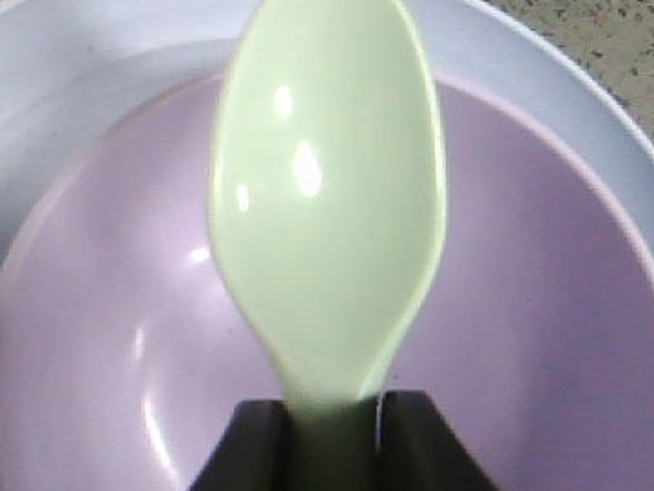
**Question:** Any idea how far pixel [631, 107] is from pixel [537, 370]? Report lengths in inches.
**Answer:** 4.0 inches

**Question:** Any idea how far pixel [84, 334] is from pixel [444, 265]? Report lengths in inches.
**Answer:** 3.4 inches

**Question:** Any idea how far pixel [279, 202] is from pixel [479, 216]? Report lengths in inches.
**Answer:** 3.9 inches

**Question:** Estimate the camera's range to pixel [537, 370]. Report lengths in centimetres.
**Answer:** 20.7 centimetres

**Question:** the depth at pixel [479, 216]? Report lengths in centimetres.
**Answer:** 20.9 centimetres

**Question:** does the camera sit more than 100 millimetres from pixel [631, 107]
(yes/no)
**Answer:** yes

